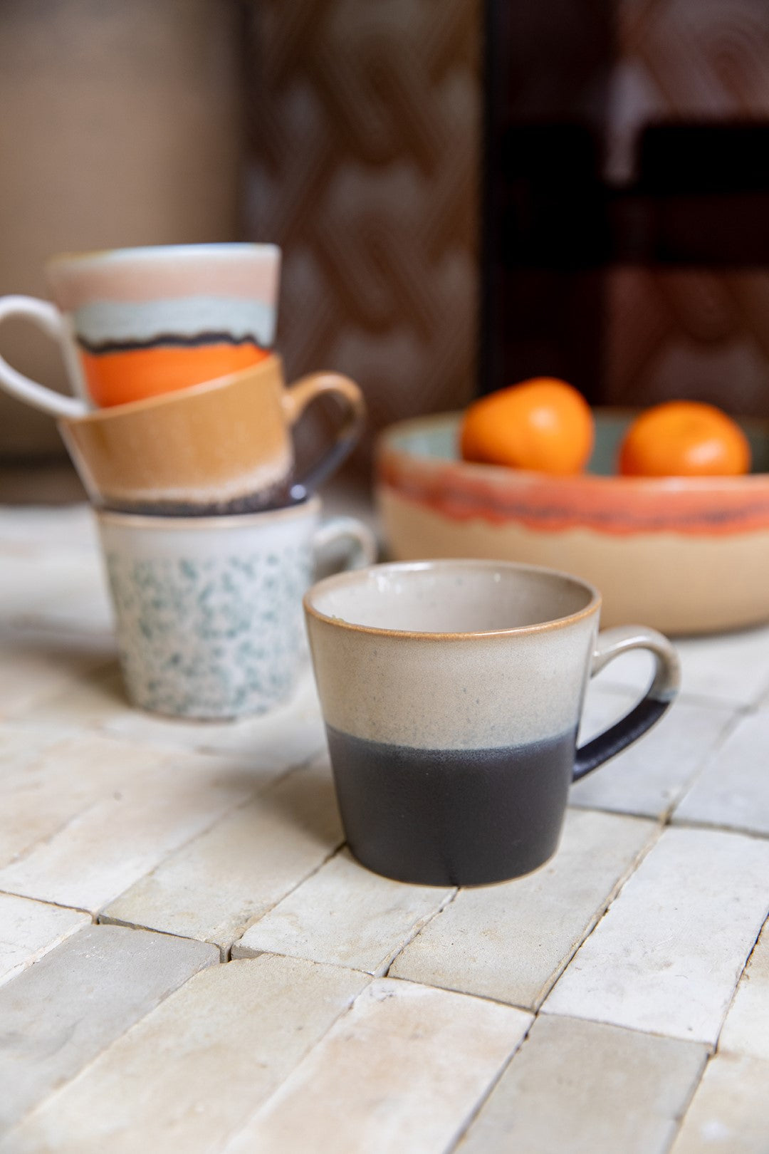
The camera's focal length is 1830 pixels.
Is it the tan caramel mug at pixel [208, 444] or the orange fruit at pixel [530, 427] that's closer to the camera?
The tan caramel mug.
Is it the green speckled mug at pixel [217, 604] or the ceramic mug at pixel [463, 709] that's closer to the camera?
The ceramic mug.
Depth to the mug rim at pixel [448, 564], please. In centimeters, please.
60.9 cm.
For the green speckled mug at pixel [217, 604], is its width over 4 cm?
Yep.
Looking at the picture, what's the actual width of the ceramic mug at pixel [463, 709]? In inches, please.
3.7 in.
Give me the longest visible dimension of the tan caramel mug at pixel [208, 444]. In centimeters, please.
10.7 cm.
